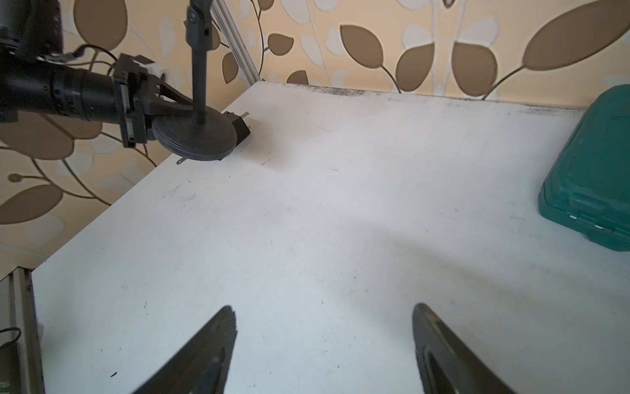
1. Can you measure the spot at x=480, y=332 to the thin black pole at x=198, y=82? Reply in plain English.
I'd say 0.417m.
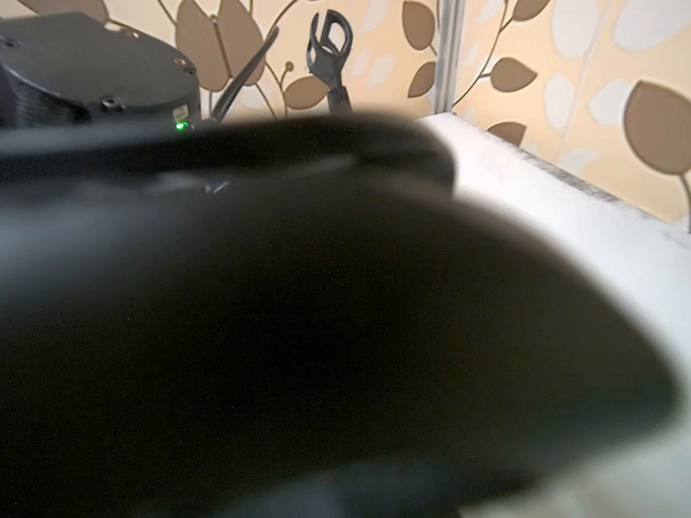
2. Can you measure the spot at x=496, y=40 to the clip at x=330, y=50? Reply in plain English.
I'd say 0.443m.
